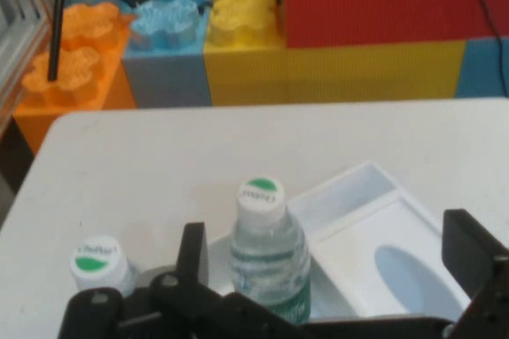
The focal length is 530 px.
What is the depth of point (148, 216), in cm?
58.3
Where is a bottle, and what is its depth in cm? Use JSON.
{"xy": [270, 247], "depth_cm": 36.2}
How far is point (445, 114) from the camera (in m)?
0.648
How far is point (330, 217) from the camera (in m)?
0.522
